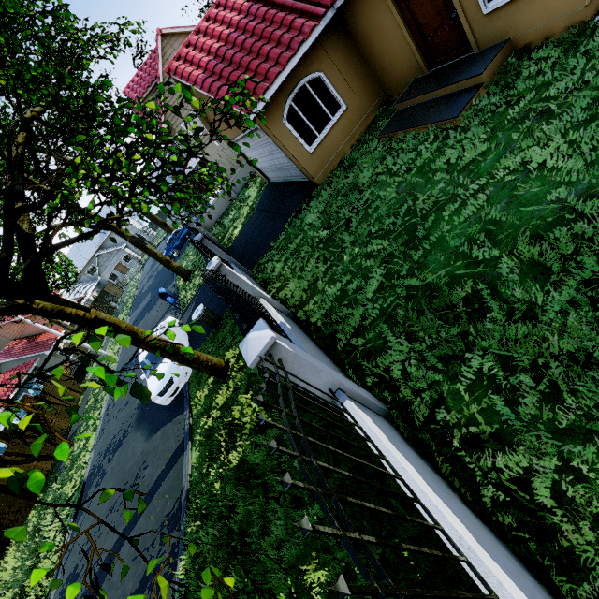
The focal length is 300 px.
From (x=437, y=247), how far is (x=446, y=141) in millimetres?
2833

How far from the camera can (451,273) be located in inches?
204

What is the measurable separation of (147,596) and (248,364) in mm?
6735

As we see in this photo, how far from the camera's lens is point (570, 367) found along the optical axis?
3357mm

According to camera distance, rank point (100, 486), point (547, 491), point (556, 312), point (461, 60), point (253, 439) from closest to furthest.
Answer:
point (547, 491) → point (556, 312) → point (253, 439) → point (461, 60) → point (100, 486)

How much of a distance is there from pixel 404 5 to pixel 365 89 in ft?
8.77

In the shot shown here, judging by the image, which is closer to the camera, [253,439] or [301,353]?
[301,353]

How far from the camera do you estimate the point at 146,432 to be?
1077 cm

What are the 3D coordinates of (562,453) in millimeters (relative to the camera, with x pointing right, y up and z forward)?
(2664, -1562, 3039)

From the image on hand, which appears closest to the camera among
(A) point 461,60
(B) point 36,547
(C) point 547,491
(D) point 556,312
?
(C) point 547,491

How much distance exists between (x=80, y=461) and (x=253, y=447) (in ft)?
44.6

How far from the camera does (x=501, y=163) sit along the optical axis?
5266 millimetres

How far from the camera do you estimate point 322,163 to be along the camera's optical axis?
1052cm

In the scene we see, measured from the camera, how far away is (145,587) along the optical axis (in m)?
6.39

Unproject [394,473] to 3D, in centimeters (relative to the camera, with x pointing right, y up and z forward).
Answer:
(87, -159, 274)

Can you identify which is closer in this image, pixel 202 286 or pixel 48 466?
pixel 202 286

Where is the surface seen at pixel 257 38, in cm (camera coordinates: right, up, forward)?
(-128, 802, 921)

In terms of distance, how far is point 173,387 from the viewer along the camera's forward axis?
9.98 meters

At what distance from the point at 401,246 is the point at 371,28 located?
23.5 ft

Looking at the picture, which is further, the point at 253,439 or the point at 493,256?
the point at 253,439

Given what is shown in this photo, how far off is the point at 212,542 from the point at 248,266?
29.1 ft

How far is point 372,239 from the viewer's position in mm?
7293

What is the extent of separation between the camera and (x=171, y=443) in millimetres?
9031
